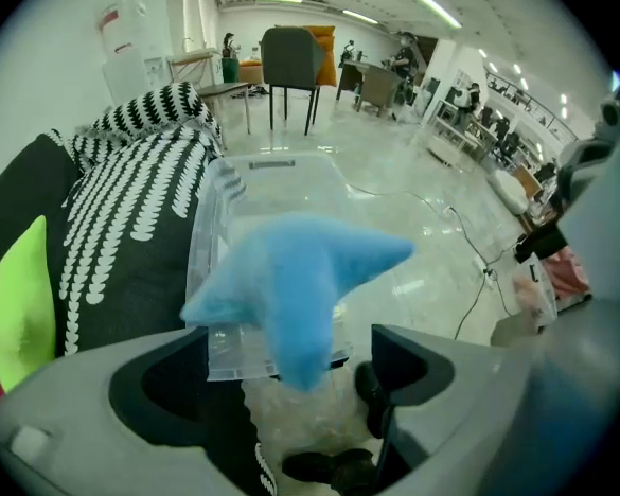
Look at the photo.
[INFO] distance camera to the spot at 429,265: 77.1 centimetres
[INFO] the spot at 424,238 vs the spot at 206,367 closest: the spot at 206,367
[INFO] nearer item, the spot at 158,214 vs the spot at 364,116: the spot at 158,214
